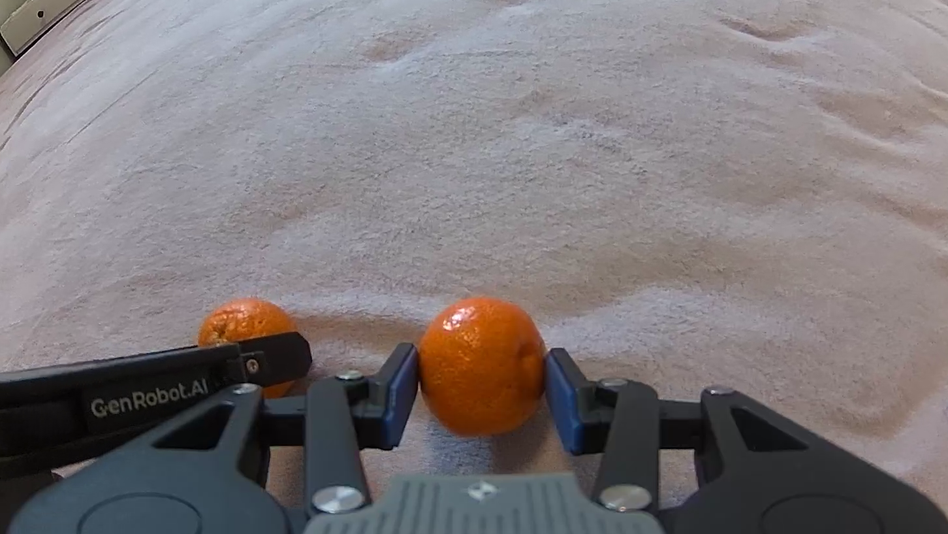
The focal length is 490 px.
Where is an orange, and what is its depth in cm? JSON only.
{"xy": [481, 351], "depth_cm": 13.1}
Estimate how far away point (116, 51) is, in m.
0.538
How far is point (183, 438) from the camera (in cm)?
6.8
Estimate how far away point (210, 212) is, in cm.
27.6
